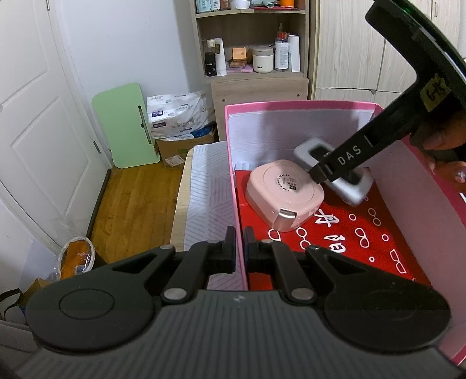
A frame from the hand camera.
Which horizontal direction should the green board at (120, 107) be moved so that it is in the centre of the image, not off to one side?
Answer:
right
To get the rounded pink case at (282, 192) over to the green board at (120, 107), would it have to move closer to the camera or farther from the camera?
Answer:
farther
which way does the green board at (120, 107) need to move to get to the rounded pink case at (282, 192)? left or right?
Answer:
right
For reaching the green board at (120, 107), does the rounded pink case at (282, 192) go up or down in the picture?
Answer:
up
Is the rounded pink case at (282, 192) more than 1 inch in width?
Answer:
yep
